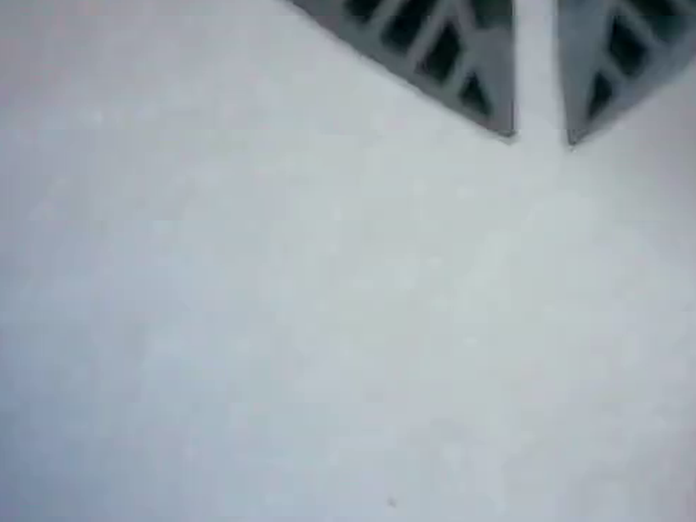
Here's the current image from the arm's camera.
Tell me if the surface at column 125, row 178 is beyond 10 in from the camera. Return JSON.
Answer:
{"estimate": false}
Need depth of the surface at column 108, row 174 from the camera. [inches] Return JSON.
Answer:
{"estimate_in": 7}
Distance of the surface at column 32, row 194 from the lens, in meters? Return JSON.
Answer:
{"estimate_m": 0.17}
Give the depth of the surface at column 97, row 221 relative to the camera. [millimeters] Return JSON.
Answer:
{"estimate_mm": 167}
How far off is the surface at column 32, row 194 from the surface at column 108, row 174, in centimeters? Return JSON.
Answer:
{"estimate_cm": 2}
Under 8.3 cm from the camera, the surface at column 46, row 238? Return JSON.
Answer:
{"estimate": false}
